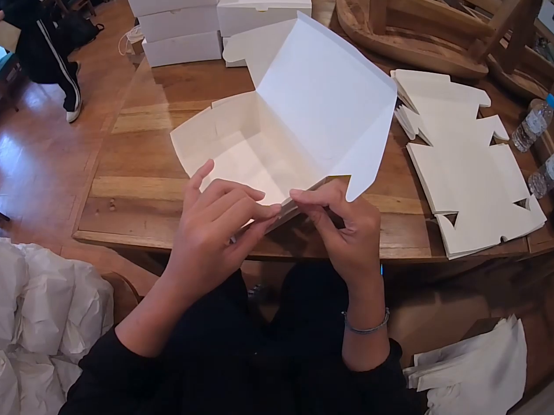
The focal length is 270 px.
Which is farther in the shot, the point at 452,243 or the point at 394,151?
the point at 394,151

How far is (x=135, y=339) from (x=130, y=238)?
0.466 feet

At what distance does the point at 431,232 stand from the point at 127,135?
1.691 feet

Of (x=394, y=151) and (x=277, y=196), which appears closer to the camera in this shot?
(x=277, y=196)

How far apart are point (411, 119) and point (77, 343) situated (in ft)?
2.436

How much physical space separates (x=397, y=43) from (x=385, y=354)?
22.64 inches

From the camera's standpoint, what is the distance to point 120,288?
56.7 cm

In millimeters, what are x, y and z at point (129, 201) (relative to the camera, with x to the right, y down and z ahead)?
(-217, -9, 354)

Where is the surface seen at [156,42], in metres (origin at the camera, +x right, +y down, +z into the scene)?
(-0.232, -0.336, 0.427)

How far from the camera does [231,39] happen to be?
0.978 feet

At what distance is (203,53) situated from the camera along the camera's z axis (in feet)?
1.540

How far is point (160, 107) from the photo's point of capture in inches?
16.91

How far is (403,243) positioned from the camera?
0.343 metres

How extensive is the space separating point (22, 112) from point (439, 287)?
3.066 metres

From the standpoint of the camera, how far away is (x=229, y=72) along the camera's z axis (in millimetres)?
475

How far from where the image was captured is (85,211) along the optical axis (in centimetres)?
34.3

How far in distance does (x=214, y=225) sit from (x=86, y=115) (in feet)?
5.829

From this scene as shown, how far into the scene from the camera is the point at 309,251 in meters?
0.335

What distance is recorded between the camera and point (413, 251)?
0.339 meters

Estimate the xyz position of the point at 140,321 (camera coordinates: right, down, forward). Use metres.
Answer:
(-0.150, 0.131, 0.257)
